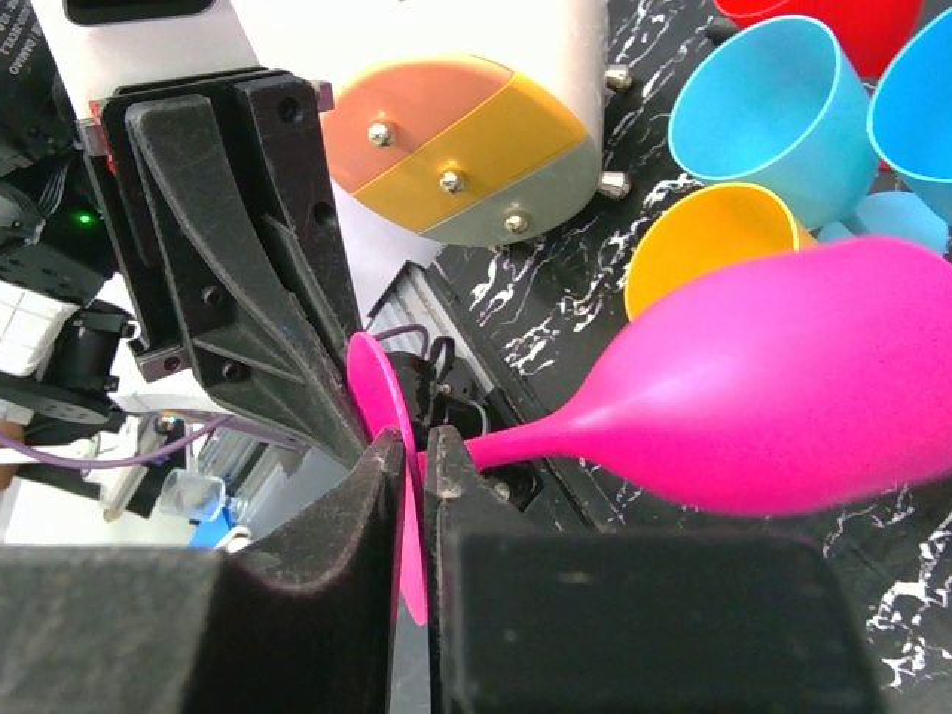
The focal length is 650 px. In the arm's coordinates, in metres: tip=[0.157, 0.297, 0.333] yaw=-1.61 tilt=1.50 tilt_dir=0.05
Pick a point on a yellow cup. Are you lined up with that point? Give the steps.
Yellow cup: pixel (726, 226)
Where the gripper would land if lowered vertically: (911, 617)
Gap right in the image ≈ 0.025 m (measured in the arm's xy plane; from this camera angle, the point appears left of the landing spot)
Gap up in the image ≈ 0.160 m
Image right, in the arm's axes = (cos(yaw), sin(yaw)) = (cos(-1.61), sin(-1.61)) = (-0.039, -0.999)
Image up, in the arm's axes = (-sin(yaw), cos(yaw)) = (0.999, -0.039)
Move = gap right · image right + gap up · image up = 0.025 · (-0.039, -0.999) + 0.160 · (0.999, -0.039) = (0.159, -0.031) m
New position = tip + move = (0.157, 0.297) + (0.159, -0.031) = (0.316, 0.266) m
Length of the move = √(0.159² + (-0.031)²) = 0.162 m
Lined up (within 0.02 m)? 0.162 ≥ 0.02, so no
